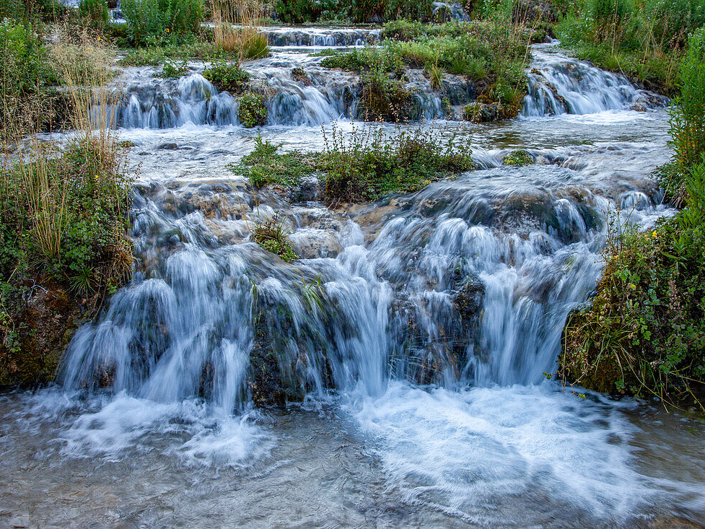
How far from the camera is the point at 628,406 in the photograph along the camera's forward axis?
3.87 metres

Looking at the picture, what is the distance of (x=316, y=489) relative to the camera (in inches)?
124

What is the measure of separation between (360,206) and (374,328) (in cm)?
213

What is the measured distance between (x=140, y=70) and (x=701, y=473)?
453 inches

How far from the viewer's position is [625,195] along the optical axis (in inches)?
226

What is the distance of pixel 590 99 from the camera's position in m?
11.9

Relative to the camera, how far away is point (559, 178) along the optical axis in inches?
251

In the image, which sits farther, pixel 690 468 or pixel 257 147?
pixel 257 147

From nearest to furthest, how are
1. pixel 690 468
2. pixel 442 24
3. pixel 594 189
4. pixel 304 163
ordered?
pixel 690 468 → pixel 594 189 → pixel 304 163 → pixel 442 24

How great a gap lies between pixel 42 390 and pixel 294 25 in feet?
55.4

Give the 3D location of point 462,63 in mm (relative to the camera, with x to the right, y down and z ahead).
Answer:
(2547, -4632, 11550)

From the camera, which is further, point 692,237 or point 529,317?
point 529,317

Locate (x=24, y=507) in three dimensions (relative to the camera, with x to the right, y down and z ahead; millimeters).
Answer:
(-1927, 1430, 2955)

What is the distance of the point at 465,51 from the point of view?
1181 centimetres

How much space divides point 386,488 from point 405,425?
75 cm

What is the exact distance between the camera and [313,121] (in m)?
9.89

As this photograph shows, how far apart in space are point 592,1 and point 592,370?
13222 mm

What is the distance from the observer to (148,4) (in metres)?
12.9

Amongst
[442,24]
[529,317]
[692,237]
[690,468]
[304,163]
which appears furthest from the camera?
[442,24]

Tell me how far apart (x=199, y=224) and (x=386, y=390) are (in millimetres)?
2759

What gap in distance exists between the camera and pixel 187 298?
4.51 meters

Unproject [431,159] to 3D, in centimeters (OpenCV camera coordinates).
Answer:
(110, -148, 701)

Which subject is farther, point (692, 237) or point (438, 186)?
point (438, 186)
